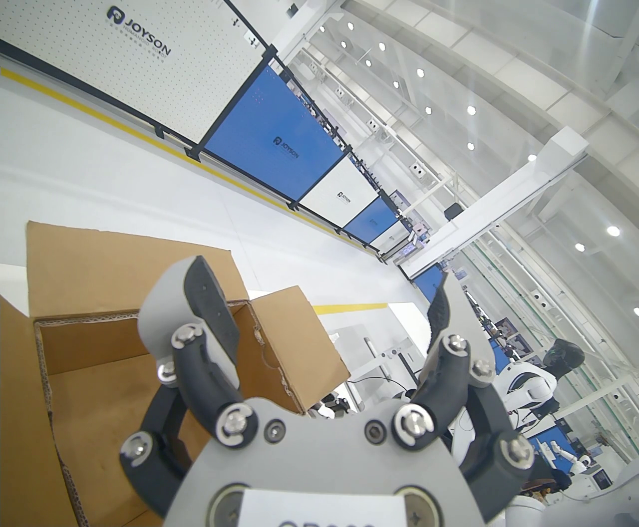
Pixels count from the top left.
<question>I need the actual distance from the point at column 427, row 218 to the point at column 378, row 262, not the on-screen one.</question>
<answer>Approx. 10.1 feet</answer>
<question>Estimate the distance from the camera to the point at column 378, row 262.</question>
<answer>Approx. 20.1 feet</answer>
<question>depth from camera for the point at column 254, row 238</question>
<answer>Approx. 7.3 feet</answer>
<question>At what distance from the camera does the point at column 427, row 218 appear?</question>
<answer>Approx. 25.9 feet</answer>
